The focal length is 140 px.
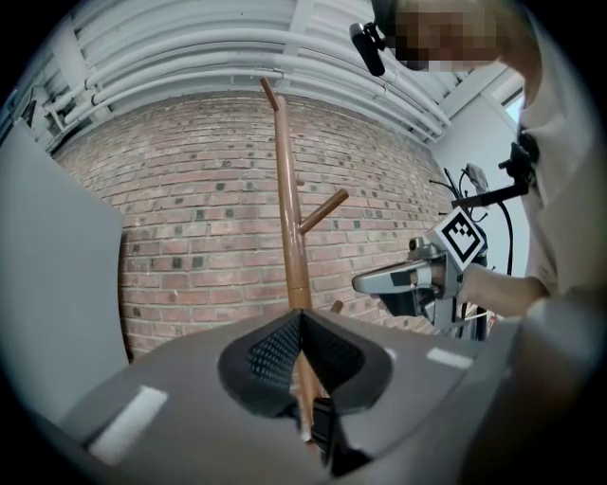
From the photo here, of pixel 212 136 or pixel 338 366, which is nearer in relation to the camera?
pixel 338 366

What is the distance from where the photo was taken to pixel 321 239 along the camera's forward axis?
0.559 metres

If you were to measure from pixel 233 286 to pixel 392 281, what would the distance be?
17.75 inches

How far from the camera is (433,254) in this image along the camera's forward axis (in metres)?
0.145

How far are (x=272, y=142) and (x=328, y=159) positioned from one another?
11.74 inches

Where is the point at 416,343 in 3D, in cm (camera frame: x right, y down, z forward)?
(4.9, 4.4, 4.4)

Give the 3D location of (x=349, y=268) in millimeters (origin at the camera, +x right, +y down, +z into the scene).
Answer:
(193, 109, 562)

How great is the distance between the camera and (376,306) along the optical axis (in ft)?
1.825

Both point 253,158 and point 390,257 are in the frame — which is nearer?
point 253,158

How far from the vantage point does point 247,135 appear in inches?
23.23

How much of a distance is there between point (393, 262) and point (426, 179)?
1024mm

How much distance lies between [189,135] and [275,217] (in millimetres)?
650

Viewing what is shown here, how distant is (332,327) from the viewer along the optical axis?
0.076 m

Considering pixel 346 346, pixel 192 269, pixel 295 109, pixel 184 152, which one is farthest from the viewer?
pixel 295 109

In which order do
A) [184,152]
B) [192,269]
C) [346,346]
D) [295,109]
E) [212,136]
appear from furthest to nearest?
[295,109] > [212,136] > [184,152] > [192,269] > [346,346]

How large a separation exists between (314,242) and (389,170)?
779 millimetres

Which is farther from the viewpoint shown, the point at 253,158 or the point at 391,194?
the point at 391,194

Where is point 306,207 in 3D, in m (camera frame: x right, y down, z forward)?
(0.018, -0.140, 0.575)

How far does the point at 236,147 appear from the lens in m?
0.560

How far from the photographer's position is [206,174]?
1.618 ft

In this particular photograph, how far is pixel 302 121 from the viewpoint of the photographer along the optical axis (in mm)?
718

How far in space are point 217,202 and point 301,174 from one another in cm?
37.1

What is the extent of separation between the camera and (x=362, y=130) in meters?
0.883
